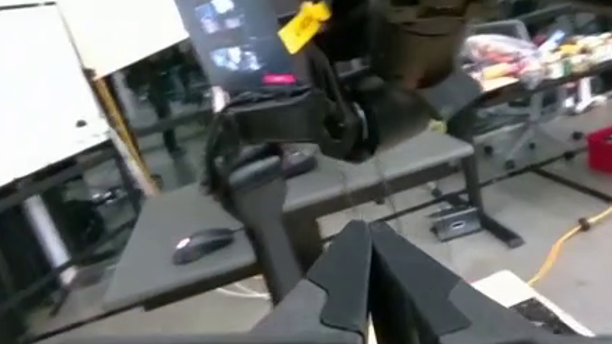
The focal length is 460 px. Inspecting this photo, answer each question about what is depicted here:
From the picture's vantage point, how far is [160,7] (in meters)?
3.009

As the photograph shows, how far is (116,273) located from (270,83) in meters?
0.521

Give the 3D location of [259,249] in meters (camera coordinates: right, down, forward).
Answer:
(-0.053, 0.091, 0.536)

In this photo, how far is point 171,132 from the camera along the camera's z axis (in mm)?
3377

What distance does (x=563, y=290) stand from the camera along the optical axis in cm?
183.6

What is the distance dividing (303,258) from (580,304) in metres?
1.398

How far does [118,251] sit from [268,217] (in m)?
2.990

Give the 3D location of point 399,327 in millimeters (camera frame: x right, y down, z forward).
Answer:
(15, 25, 74)

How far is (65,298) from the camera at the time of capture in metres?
2.905

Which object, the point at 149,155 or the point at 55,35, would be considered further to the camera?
the point at 149,155

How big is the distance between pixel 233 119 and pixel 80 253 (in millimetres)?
3007

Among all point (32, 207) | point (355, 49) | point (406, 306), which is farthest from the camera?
point (32, 207)

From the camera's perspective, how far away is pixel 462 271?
2143mm

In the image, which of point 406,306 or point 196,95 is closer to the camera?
point 406,306

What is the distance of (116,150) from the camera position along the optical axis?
9.732 ft

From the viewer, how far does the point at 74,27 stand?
287.4cm

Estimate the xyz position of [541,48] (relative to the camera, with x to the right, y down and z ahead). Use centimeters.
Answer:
(114.5, -60.3, 213.2)

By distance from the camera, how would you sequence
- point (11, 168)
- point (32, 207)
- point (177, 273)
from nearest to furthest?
point (177, 273)
point (11, 168)
point (32, 207)

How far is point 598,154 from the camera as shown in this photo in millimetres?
2676

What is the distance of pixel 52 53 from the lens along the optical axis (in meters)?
2.653

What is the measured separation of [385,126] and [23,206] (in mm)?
2971

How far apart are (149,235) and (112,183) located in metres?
2.361

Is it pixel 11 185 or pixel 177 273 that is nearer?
pixel 177 273
